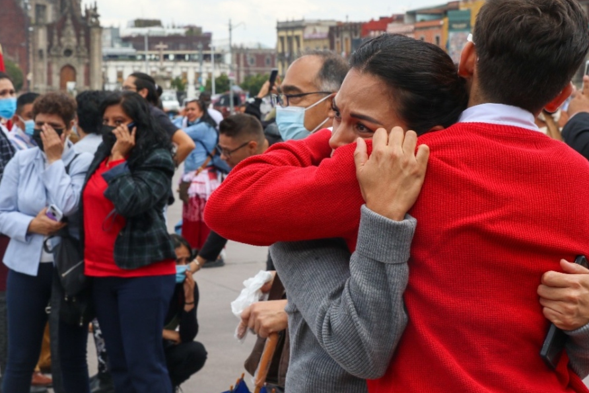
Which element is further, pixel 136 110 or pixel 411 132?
pixel 136 110

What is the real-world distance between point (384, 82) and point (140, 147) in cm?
304

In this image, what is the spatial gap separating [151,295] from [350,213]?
2.95 meters

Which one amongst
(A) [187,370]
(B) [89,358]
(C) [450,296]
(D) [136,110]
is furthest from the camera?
(B) [89,358]

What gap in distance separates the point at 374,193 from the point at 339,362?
0.35 meters

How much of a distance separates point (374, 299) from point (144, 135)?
323cm

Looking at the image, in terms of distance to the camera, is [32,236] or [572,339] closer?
[572,339]

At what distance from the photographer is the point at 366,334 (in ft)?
5.80

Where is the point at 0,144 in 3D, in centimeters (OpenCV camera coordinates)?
(-198, -35, 651)

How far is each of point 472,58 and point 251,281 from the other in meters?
1.47

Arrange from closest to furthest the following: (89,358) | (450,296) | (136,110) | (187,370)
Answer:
(450,296)
(136,110)
(187,370)
(89,358)

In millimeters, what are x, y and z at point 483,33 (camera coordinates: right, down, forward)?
(363, -314, 1814)

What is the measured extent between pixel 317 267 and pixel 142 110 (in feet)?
10.1

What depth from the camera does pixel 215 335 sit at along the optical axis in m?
7.77

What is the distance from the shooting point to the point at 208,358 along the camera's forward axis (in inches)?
282

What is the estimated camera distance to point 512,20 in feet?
5.79

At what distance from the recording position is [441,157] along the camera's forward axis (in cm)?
178

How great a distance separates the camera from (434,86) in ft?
6.23

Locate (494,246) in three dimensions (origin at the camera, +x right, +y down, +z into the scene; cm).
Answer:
(37, 9, 174)

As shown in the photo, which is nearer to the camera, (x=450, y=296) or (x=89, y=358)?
(x=450, y=296)

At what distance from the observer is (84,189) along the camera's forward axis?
477 centimetres

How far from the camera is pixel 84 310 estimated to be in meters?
4.76

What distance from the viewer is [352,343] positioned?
5.93 feet
